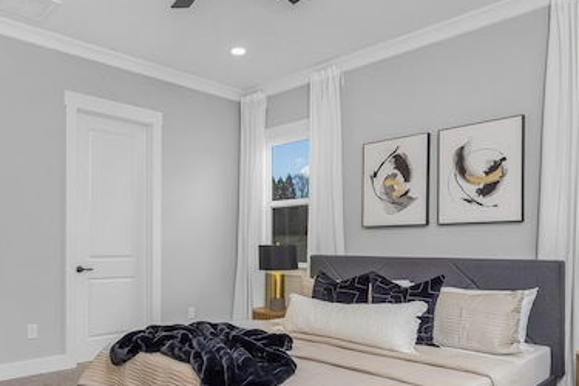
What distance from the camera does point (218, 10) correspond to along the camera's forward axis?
390cm

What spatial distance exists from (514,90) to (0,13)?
3.76 m

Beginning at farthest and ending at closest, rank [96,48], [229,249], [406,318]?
[229,249]
[96,48]
[406,318]

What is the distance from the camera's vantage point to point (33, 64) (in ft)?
13.6

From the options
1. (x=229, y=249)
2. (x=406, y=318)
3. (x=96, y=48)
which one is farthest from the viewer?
(x=229, y=249)

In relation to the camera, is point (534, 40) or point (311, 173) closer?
point (534, 40)

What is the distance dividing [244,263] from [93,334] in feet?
5.58

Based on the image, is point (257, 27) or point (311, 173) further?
point (311, 173)

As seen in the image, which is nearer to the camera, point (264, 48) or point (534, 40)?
point (534, 40)

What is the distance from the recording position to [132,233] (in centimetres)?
481

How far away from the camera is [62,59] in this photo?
4317mm

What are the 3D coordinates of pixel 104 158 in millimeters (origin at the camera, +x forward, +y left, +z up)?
(4640, 1689, 310)

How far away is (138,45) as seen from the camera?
445cm

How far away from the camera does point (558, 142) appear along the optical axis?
358 centimetres

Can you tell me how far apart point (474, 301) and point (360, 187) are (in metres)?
1.69

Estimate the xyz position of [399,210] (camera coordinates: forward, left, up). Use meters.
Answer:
(4.37, -0.89, -0.16)

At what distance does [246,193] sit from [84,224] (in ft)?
5.67

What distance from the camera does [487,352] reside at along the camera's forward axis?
9.93 feet

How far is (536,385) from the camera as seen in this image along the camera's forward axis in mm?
3045

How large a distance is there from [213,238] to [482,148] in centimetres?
274

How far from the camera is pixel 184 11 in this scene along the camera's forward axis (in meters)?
3.90

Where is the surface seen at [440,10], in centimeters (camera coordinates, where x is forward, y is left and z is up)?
(400, -108, 130)

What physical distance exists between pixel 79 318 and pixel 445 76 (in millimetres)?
3611
